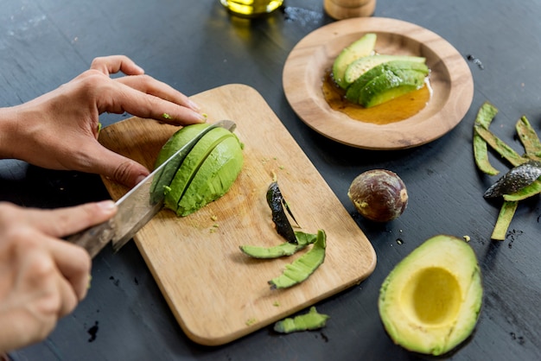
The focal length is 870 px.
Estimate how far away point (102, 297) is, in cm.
77.3
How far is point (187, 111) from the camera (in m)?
0.865
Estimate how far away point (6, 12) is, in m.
1.049
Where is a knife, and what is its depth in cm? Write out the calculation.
Position in the image: (139, 203)
Edges: (89, 251), (229, 120)
Apparent span = sqrt((229 - 89)^2 + (251 - 120)^2) = 192 px
True span ≈ 17.0 cm
Distance = focal length * true span / apparent span = 870 * 17.0 / 192 = 77.0 cm
